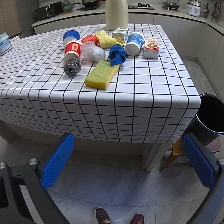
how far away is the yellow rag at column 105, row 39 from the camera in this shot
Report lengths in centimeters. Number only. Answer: 47.2
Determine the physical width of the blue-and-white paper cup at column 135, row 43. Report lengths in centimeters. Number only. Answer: 5.9
